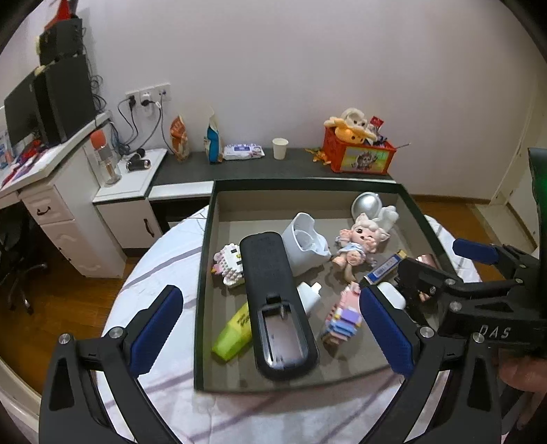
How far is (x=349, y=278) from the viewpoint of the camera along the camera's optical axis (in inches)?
8.87

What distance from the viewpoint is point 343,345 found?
18.2 cm

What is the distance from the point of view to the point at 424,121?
102.4 cm

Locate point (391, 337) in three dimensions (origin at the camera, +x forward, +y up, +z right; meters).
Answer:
(0.071, -0.048, 0.050)

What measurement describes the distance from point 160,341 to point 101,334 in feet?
3.762

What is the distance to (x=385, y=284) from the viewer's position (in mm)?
209

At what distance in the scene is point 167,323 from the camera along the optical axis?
8.6 centimetres

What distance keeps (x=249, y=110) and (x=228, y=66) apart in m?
0.252

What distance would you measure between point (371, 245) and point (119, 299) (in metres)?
0.305

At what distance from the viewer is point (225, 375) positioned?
0.156 meters

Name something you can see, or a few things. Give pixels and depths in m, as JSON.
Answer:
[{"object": "long black remote control", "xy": [274, 302], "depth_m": 0.160}, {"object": "dark-rimmed grey tray", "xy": [205, 274], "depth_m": 0.183}]

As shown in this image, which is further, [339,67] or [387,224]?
[339,67]

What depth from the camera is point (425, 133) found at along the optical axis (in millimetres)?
1090

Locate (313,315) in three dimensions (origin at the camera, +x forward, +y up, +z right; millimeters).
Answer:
(205, -97, 42)

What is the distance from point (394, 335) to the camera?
2.69 inches

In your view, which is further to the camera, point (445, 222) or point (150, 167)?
point (445, 222)

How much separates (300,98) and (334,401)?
110.0 cm
